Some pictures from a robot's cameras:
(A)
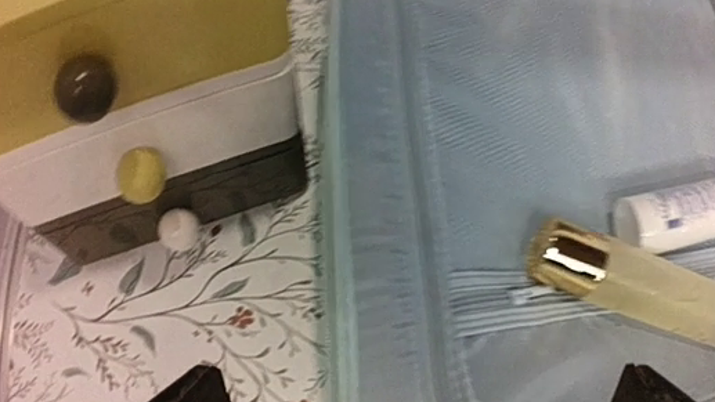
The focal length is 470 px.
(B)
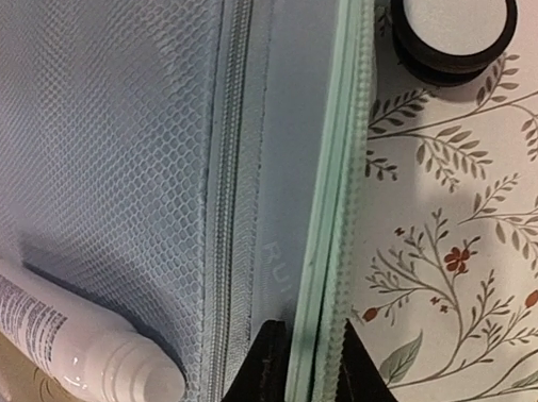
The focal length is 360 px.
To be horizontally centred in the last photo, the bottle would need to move right.
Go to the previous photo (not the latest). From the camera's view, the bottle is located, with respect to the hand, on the right.
